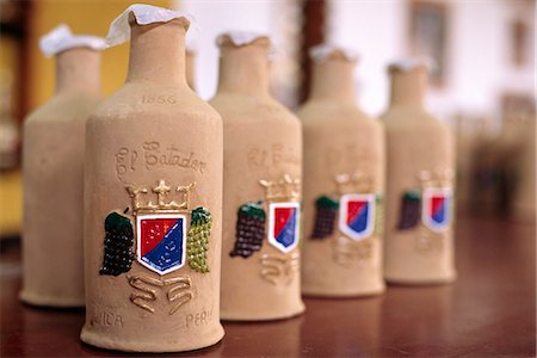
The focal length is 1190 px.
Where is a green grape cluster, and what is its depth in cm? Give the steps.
Position in the image: (198, 239)
Edges: (197, 271), (201, 208)
Size in the image = sqrt((201 - 197)^2 + (271 - 208)^2) = 63 px
True size: about 4.5 cm
Distance from the camera = focal length * true size / size in the image = 1190 * 4.5 / 63 = 85.0 cm
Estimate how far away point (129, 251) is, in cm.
83.7
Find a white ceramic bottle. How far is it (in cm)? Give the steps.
Position in the image: (153, 198)
Edges: (153, 351), (155, 7)
Size in the image = sqrt((155 - 153)^2 + (351 - 7)^2) = 344 px
True size: about 24.3 cm
Distance from the camera = focal length * true size / size in the image = 1190 * 24.3 / 344 = 84.1 cm
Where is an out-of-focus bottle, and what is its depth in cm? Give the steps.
Position in the image: (258, 186)
Edges: (248, 34), (265, 318)
Size in the image = sqrt((265 - 248)^2 + (318 - 34)^2) = 285 px
True size: about 22.6 cm
Distance from the camera = focal length * true size / size in the image = 1190 * 22.6 / 285 = 94.4 cm
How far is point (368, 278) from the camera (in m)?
1.083
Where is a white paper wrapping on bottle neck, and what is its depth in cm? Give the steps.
Position in the image: (141, 19)
Edges: (106, 35), (191, 16)
Size in the image = sqrt((191 - 106)^2 + (35 - 16)^2) = 87 px
True size: about 6.3 cm
Distance from the camera = focal length * true size / size in the image = 1190 * 6.3 / 87 = 86.2 cm
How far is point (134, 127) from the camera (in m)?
0.837
